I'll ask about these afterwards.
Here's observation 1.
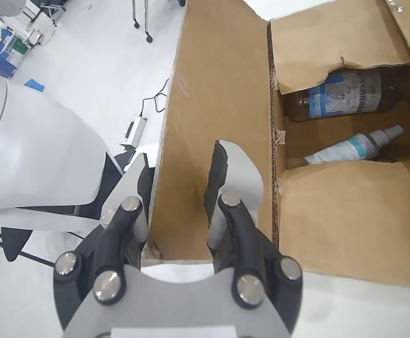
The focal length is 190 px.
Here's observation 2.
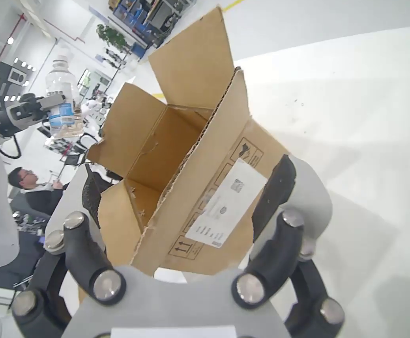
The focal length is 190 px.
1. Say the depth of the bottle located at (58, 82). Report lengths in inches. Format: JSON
{"answer_in": 14}
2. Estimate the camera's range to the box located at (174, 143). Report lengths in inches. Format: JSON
{"answer_in": 16}
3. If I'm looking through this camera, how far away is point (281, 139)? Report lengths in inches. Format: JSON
{"answer_in": 15}
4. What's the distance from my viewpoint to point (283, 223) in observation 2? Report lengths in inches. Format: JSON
{"answer_in": 3}
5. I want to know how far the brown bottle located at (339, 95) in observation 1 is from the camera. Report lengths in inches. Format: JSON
{"answer_in": 11}
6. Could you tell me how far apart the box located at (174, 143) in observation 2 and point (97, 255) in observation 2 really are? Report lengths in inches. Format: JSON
{"answer_in": 14}
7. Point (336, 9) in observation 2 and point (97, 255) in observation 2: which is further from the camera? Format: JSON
{"answer": "point (336, 9) in observation 2"}
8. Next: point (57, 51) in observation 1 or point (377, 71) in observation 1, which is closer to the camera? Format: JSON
{"answer": "point (377, 71) in observation 1"}
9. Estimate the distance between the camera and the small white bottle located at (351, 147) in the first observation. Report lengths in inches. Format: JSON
{"answer_in": 11}
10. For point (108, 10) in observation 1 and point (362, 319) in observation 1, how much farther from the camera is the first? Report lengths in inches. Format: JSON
{"answer_in": 79}
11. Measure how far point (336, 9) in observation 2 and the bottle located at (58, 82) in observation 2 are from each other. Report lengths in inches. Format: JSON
{"answer_in": 65}
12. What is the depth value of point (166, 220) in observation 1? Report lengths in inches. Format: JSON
{"answer_in": 5}
